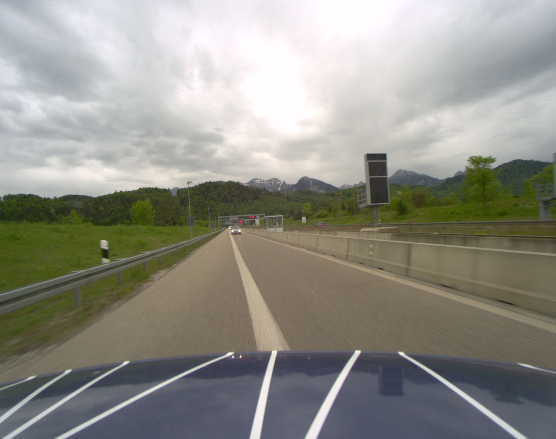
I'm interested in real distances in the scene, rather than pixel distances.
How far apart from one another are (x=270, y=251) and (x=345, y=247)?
19.9 feet

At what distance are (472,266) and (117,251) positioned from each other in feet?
59.8

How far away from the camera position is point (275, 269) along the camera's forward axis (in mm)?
9170

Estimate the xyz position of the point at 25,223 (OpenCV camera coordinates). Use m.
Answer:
(-17.42, 0.30, 16.78)

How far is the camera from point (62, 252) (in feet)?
42.1

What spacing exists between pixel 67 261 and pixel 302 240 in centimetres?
1236

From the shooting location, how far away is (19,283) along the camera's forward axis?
7749mm

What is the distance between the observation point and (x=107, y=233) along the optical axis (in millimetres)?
21712

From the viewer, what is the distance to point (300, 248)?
16.1 m

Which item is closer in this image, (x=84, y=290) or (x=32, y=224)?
(x=84, y=290)

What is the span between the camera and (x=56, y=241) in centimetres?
1416

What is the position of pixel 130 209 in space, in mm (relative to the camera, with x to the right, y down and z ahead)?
(-30575, -1985, 50860)

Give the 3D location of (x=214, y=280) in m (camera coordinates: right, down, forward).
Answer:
(-1.98, 1.92, 7.61)

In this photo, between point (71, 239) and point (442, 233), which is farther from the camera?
point (71, 239)

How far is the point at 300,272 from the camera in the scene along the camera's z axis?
8.30 metres

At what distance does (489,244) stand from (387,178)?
789cm

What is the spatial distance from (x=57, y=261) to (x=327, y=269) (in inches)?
479

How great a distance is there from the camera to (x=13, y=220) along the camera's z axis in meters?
15.0

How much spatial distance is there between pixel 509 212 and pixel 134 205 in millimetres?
59770

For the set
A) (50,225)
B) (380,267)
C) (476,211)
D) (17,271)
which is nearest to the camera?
(380,267)

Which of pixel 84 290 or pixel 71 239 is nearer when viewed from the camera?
pixel 84 290

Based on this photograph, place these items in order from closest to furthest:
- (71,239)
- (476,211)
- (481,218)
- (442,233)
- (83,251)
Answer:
(442,233) < (83,251) < (71,239) < (481,218) < (476,211)

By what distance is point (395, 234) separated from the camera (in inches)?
506
